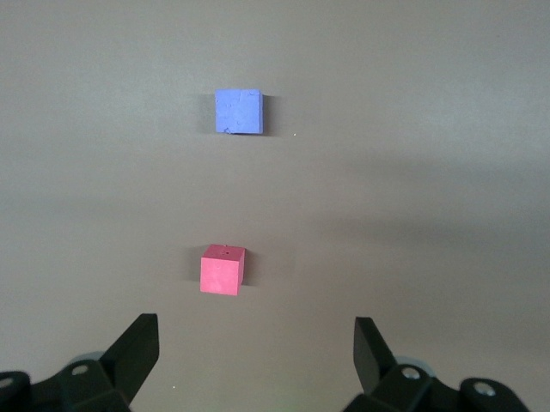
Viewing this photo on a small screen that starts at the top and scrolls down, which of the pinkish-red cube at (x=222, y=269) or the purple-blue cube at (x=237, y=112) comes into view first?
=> The purple-blue cube.
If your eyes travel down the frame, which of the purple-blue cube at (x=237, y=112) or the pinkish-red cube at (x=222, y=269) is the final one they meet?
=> The pinkish-red cube.
